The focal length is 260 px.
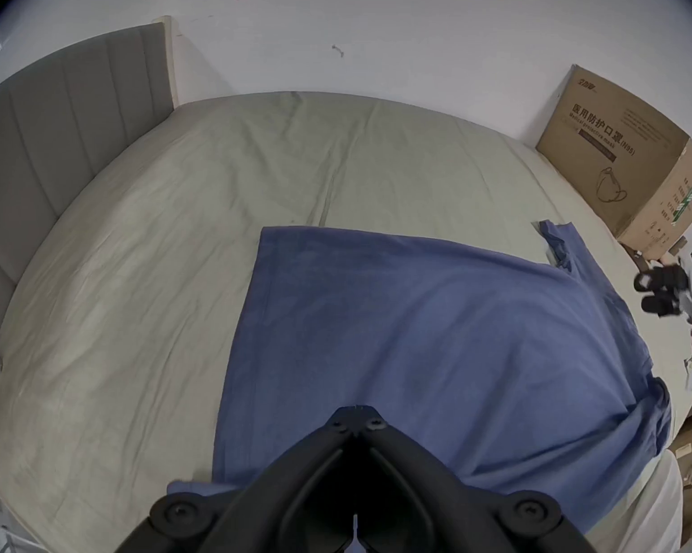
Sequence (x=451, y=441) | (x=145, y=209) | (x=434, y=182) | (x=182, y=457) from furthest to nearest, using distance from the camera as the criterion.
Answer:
1. (x=434, y=182)
2. (x=145, y=209)
3. (x=451, y=441)
4. (x=182, y=457)

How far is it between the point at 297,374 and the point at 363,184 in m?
0.284

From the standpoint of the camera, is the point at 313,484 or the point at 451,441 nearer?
the point at 313,484

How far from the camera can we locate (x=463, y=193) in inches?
15.69

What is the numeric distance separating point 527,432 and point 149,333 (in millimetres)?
366

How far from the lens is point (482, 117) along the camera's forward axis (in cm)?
81.6

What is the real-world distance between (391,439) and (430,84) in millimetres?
1052

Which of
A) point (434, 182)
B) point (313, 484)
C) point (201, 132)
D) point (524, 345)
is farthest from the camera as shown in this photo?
point (201, 132)

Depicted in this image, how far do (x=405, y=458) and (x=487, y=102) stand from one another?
116.4 cm

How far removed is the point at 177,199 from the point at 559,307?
556mm

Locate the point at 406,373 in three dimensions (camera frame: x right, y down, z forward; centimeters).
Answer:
(5.0, 8.0, 19.6)

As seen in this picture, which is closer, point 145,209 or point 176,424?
point 176,424

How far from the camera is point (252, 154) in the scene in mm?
396

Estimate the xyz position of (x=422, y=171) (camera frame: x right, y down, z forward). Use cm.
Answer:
(13.3, -19.1, 42.1)

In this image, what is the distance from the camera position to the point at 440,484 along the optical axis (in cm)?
4.8

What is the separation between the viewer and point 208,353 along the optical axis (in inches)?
7.32

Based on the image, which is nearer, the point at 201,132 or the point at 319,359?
the point at 319,359

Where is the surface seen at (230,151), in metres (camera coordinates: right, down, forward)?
(-0.208, -0.230, 0.401)

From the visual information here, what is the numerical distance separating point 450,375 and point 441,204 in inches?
10.22

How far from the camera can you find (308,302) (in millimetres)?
229

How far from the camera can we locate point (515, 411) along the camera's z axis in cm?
18.1

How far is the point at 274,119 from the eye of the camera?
52.0 cm

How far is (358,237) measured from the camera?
11.32 inches
